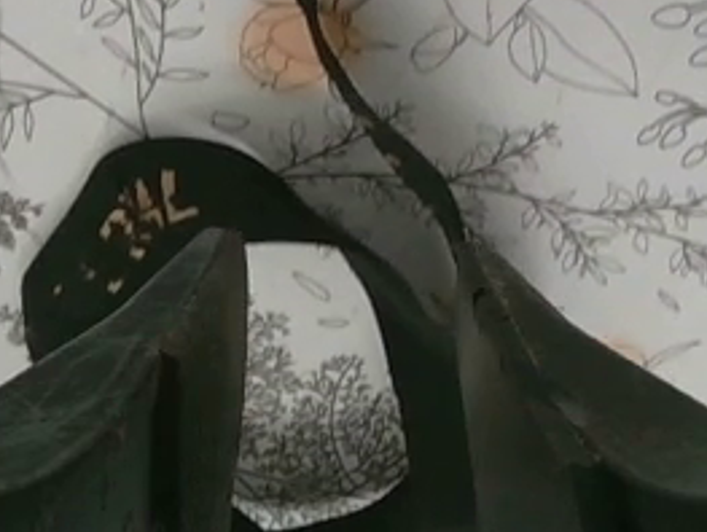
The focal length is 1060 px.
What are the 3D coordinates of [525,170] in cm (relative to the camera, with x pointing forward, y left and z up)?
(19.3, -3.2, 1.8)

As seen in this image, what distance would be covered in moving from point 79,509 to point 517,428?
41 mm

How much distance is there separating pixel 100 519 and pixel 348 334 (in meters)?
0.146

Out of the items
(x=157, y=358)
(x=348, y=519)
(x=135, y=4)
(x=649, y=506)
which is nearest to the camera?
(x=649, y=506)

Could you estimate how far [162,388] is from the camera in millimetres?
95

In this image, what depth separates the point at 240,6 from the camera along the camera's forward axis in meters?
0.179

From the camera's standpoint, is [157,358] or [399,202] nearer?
[157,358]

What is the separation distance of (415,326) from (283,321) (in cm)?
2.7

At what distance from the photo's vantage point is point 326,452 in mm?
238

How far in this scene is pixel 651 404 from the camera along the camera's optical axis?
0.288ft

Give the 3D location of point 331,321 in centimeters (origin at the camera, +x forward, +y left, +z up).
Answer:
(21.7, 0.4, -1.1)

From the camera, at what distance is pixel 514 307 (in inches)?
4.48

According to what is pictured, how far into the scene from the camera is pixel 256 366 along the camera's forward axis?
0.226 meters

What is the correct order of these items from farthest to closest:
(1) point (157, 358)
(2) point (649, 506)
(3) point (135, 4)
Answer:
(3) point (135, 4) → (1) point (157, 358) → (2) point (649, 506)

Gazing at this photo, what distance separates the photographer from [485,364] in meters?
0.115

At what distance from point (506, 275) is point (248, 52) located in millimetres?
79

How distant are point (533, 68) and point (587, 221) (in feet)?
0.109

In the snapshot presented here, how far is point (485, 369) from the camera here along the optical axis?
11.5 centimetres

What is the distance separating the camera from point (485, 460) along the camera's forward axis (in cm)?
11.8

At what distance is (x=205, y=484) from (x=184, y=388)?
2.0 cm

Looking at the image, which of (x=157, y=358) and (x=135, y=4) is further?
(x=135, y=4)

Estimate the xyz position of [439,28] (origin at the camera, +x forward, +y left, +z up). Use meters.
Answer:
(0.179, -0.015, 0.041)
